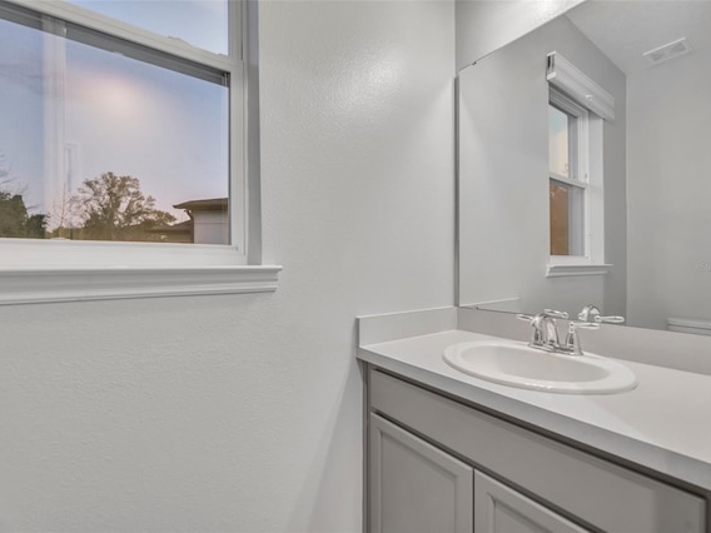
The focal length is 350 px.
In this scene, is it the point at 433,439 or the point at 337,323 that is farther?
the point at 337,323

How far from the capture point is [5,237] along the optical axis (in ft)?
2.48

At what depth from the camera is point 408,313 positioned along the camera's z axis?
1.37 m

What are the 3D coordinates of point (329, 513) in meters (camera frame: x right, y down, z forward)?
(-0.09, 0.82, 1.17)

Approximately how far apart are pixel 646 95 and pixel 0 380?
1767mm

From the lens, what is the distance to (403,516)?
3.62 feet

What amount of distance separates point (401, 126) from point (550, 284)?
80 cm

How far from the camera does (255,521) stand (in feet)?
3.33

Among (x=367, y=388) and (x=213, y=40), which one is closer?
(x=213, y=40)

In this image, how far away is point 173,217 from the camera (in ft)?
3.22

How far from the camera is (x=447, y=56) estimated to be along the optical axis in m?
1.53

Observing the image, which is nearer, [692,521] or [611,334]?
[692,521]

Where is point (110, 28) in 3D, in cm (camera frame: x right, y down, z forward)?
(-62, -60, 87)

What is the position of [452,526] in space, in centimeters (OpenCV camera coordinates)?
(26, 69, 96)

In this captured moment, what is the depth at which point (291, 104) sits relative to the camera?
1.08 metres

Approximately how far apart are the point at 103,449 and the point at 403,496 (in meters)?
0.84

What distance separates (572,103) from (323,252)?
101 centimetres

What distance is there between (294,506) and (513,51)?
69.9 inches

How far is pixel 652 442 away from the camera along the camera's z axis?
2.03 feet

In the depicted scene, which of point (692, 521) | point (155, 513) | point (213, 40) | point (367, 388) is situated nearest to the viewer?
point (692, 521)

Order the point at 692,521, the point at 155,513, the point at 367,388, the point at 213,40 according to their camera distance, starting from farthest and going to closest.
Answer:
the point at 367,388, the point at 213,40, the point at 155,513, the point at 692,521

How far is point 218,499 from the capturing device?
96 centimetres

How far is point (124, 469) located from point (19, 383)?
1.01ft
